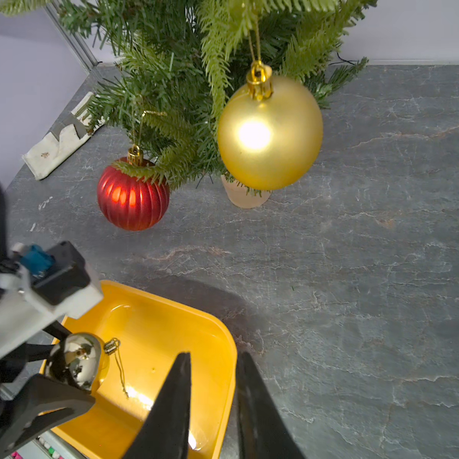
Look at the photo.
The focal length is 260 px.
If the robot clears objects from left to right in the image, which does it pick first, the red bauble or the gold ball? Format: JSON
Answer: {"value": "the red bauble"}
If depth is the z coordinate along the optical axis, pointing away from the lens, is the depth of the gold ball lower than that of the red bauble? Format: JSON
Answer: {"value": "yes"}
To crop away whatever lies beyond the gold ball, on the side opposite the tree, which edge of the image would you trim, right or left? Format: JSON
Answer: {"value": "right"}
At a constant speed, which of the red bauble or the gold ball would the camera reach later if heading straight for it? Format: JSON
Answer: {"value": "the red bauble"}
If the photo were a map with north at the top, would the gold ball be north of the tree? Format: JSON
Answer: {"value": "no"}
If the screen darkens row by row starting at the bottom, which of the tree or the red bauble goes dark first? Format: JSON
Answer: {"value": "the red bauble"}
